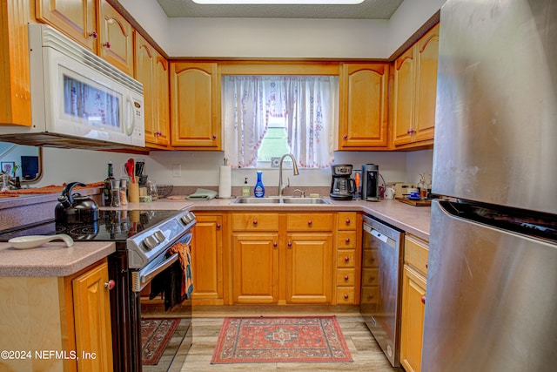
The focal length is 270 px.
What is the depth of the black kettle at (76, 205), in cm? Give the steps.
Opposite edges: (54, 208), (98, 208)
True size ≈ 21.8 cm
Size in pixels = 98 - 54 = 44 px
Depth = focal length * true size / size in pixels = 270 * 21.8 / 44 = 133.8 cm
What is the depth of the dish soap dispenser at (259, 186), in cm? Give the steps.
Opposite edges: (259, 170), (259, 197)
True size ≈ 26.0 cm
Size in pixels = 197 - 170 = 27 px
Depth = focal length * true size / size in pixels = 270 * 26.0 / 27 = 260.0 cm
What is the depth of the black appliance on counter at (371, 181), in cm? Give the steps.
Opposite edges: (370, 163), (370, 200)
True size ≈ 32.9 cm
Size in pixels = 200 - 163 = 37 px
Depth = focal length * true size / size in pixels = 270 * 32.9 / 37 = 240.1 cm
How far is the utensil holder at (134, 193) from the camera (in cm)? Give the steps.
Opposite edges: (133, 182), (133, 202)
True size ≈ 15.8 cm
Size in pixels = 202 - 182 = 20 px
Depth = focal length * true size / size in pixels = 270 * 15.8 / 20 = 213.3 cm
